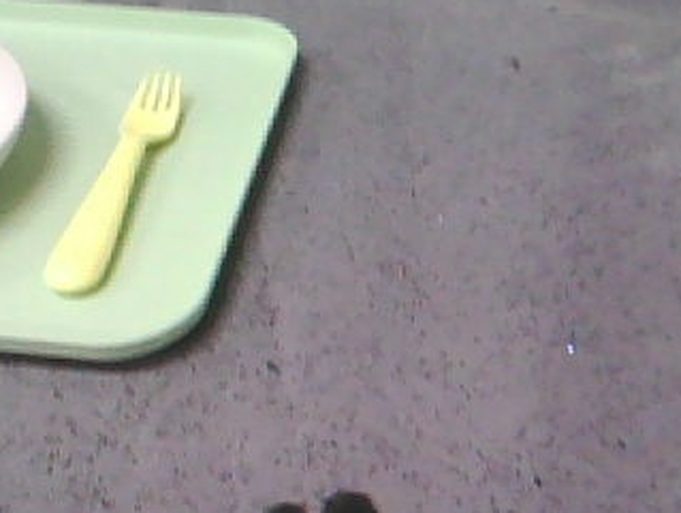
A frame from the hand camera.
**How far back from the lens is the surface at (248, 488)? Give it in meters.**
About 0.319 m.

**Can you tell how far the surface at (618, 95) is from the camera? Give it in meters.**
Approximately 0.534 m.

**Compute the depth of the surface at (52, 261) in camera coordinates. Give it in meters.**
The depth is 0.402 m.

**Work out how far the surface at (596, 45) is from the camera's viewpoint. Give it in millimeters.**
That's 579 mm.

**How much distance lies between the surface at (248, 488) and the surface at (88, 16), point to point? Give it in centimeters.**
About 34.9 cm.

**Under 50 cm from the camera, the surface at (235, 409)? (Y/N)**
Y.

